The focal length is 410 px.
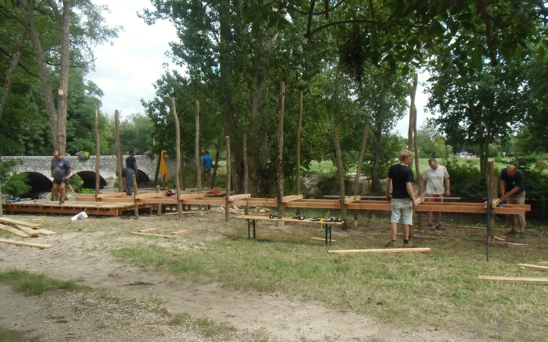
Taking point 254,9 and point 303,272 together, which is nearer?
point 254,9

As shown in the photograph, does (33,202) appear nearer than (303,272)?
No

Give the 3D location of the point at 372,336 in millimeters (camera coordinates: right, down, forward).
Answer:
(913, 1543, 3838)

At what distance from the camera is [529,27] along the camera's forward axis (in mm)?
4453

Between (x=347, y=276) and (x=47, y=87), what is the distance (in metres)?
15.5

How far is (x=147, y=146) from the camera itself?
4822 centimetres

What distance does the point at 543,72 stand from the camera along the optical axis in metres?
14.4

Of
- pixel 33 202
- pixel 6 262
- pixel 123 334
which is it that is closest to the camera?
pixel 123 334

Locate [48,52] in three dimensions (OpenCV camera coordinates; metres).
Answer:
(-12.07, -6.35, 22.08)

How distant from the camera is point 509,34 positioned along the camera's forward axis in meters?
4.62

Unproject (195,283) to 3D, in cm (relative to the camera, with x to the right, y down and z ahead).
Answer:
(-106, 151, 552)

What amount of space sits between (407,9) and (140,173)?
3213 centimetres

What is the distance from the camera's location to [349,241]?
332 inches

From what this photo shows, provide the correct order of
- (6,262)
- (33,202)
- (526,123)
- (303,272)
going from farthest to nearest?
(526,123) > (33,202) > (6,262) > (303,272)

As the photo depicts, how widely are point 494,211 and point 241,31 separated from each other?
1152 cm

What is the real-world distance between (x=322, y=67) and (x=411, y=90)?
795 centimetres

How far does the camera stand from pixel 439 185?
953 centimetres

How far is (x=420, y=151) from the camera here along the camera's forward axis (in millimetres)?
39188

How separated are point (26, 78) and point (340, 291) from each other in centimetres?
2036

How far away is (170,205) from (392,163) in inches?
489

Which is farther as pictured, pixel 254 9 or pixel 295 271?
pixel 295 271

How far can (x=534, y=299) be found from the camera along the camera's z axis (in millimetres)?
4668

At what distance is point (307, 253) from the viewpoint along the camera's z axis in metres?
7.27
